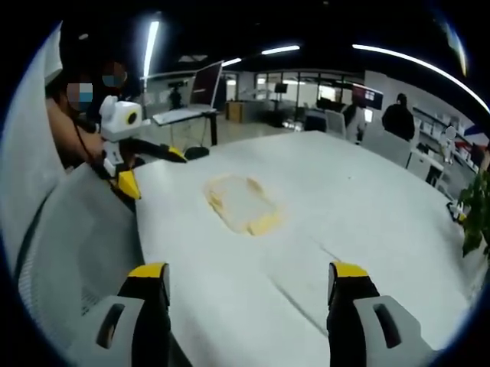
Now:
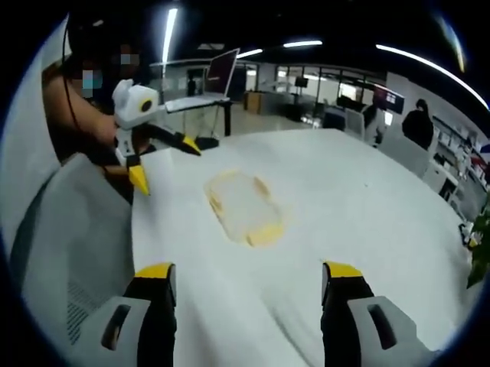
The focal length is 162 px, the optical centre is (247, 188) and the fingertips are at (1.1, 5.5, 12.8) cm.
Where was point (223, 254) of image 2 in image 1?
[228, 244]
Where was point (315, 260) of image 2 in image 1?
[311, 243]
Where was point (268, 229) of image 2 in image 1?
[266, 220]
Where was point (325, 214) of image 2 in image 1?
[315, 205]
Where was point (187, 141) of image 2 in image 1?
[175, 150]
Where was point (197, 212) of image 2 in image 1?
[198, 210]
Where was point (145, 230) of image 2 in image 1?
[150, 229]
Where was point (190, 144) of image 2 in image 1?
[178, 153]
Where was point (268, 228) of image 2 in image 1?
[265, 219]
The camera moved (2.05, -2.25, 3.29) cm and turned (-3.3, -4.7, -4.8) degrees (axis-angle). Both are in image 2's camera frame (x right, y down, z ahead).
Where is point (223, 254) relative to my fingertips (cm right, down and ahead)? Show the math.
Match in image 1: (228, 244)
Lens distortion: too large to triangulate
Estimated depth: about 22.4 cm
Right of the camera: about -3.4 cm
Down from the camera: about 9.9 cm
From the fingertips = (right, down, depth) - fingertips = (-3.4, 9.9, 22.4) - (1.1, 5.5, 12.8) = (-4.5, 4.4, 9.6) cm
Between the fingers? no
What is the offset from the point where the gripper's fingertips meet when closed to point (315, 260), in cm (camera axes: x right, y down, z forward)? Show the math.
Match in image 1: (311, 243)
Lens distortion: too large to triangulate
Estimated depth: about 21.7 cm
Right of the camera: about 10.5 cm
Down from the camera: about 11.2 cm
From the fingertips = (right, down, depth) - fingertips = (10.5, 11.2, 21.7) - (1.1, 5.5, 12.8) = (9.4, 5.7, 8.9) cm
Between the fingers? no
